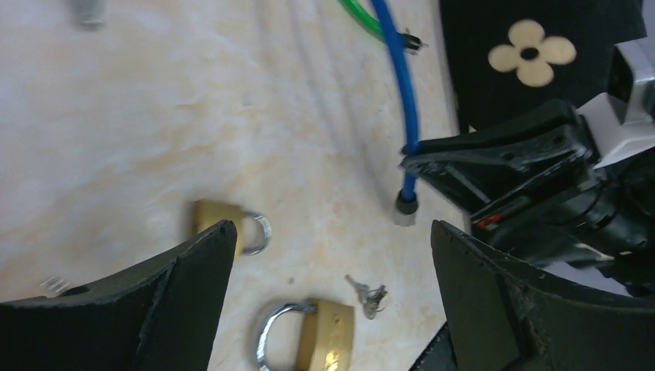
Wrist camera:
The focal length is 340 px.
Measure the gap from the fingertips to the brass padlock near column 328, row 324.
About 6.0in.

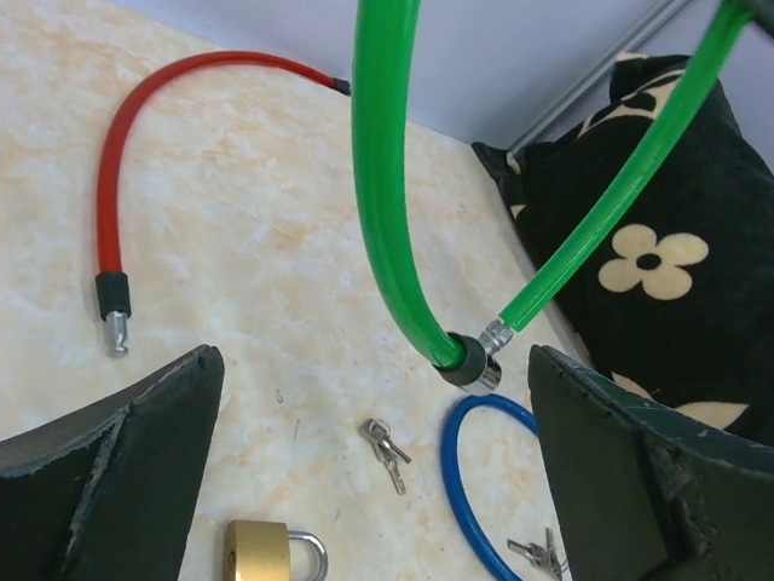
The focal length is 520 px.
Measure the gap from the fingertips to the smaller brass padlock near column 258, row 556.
About 6.7in.

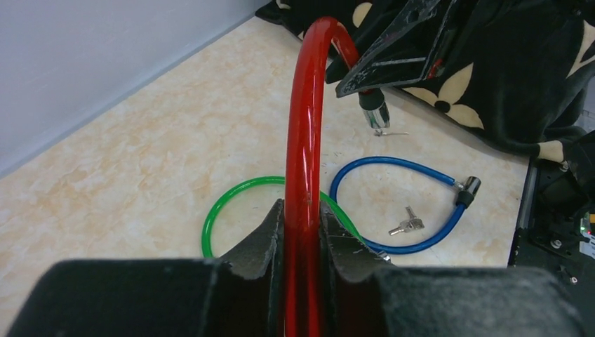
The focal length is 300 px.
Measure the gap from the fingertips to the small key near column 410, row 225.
About 14.4in.

